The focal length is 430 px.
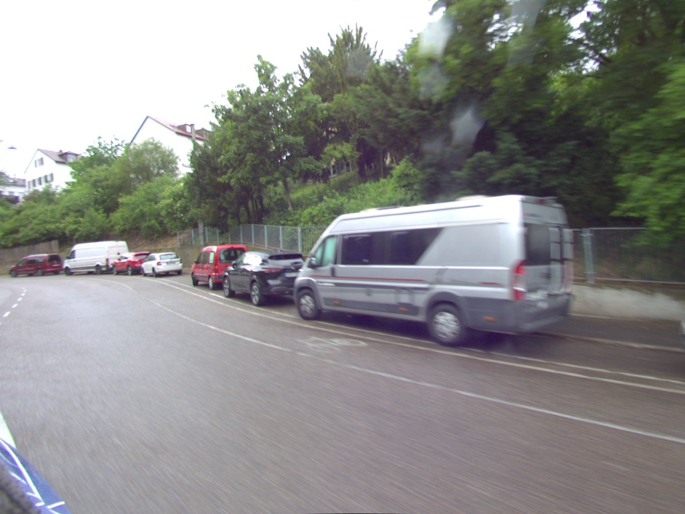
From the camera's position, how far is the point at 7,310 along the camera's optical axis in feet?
48.6

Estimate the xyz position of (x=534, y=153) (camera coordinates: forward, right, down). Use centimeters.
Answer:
(1081, 497, -258)

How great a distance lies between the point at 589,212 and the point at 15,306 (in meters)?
19.2

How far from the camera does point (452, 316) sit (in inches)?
284

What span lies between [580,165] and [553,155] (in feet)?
3.13

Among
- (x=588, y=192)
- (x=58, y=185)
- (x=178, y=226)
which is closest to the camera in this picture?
(x=588, y=192)

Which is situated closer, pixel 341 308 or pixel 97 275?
pixel 341 308

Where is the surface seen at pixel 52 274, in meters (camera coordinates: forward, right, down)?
(40.59, -26.75, 1.58)

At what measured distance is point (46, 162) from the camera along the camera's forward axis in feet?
232

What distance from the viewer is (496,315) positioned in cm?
655

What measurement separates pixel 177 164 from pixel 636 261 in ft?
159

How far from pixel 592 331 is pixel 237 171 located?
859 inches

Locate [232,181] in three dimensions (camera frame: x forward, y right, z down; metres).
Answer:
(22.06, -5.59, -3.75)

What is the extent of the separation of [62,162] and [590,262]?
268ft

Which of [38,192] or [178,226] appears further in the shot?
[38,192]

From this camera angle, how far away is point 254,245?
24.9 meters

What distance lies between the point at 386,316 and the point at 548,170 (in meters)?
5.56

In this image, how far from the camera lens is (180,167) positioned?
53.9 metres

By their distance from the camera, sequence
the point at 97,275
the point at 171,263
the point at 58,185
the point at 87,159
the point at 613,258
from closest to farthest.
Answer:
1. the point at 613,258
2. the point at 171,263
3. the point at 97,275
4. the point at 87,159
5. the point at 58,185

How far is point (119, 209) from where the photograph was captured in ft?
156

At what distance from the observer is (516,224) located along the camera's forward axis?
251 inches

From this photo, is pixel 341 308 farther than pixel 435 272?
Yes

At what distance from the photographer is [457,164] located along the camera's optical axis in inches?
471
